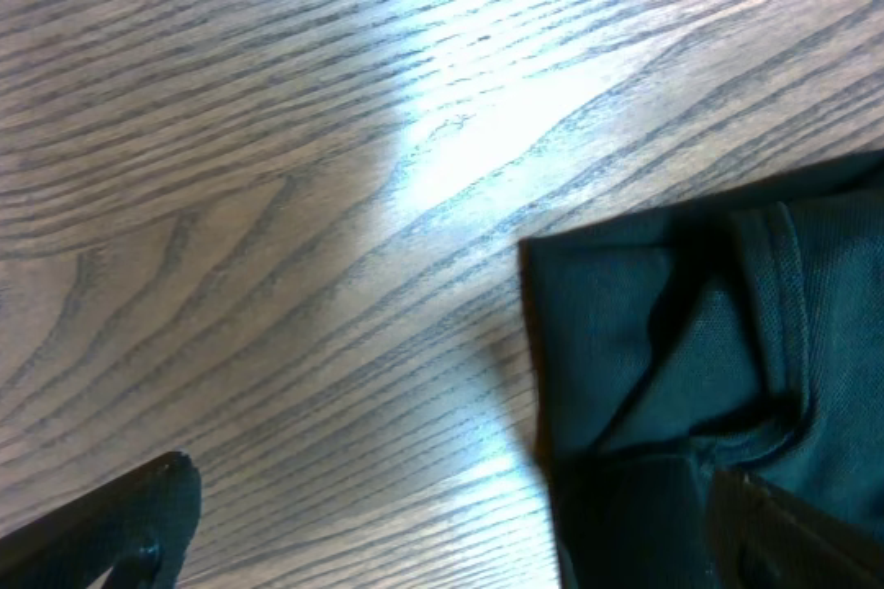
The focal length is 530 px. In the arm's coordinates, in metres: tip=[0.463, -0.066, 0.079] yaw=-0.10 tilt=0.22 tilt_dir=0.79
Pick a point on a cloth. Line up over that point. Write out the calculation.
Cloth: pixel (753, 313)
Going straight down, the gripper lands at: (417, 325)
Error right in the picture: about 0.085 m
Error up in the picture: about 0.017 m
Picture right, in the arm's axes = (cos(yaw), sin(yaw)) = (cos(-0.10), sin(-0.10)) = (0.995, -0.100)
Picture up, in the arm's axes = (-sin(yaw), cos(yaw)) = (0.100, 0.995)
Move = error right * picture right + error up * picture up = 0.085 * (0.995, -0.100) + 0.017 * (0.100, 0.995) = (0.086, 0.008) m
Goal = tip + move = (0.463, -0.066) + (0.086, 0.008) = (0.549, -0.058) m
Distance to move = sqrt(0.086^2 + 0.008^2) = 0.086 m
Lined up already (within 0.02 m)? 0.086 >= 0.02, so no
